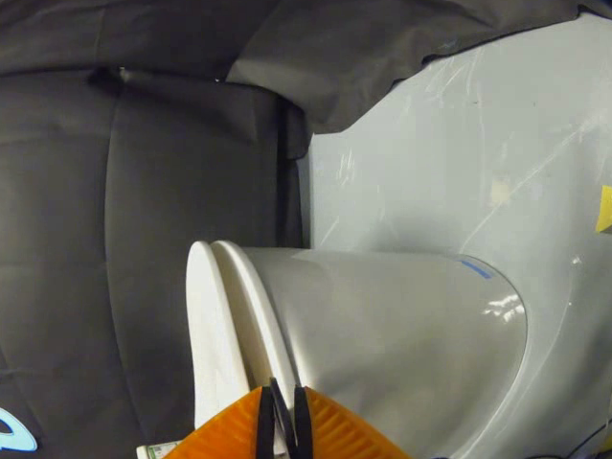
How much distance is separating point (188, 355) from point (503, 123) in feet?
2.819

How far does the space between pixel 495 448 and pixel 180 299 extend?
727mm

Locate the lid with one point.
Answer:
(203, 331)

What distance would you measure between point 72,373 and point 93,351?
4.26 inches

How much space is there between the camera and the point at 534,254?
31.5 cm

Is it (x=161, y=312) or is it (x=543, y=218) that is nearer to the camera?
(x=543, y=218)

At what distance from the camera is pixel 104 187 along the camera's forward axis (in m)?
0.564

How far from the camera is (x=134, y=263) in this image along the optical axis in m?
0.613

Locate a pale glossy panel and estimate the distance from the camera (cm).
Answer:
(479, 158), 39.5 cm

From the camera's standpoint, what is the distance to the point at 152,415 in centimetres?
65.6

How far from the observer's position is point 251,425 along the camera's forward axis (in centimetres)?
9.2

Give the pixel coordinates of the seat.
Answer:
(250, 320)

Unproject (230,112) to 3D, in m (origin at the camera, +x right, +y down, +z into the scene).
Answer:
(-0.186, -0.348, 0.738)

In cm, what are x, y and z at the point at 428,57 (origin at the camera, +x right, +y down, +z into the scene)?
(22.5, -36.6, 46.0)

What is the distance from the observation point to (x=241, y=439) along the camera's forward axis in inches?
3.24

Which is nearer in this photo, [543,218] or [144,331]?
[543,218]

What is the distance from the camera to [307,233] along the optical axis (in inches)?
34.33

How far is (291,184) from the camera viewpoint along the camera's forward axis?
2.871ft

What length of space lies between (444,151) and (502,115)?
127 millimetres
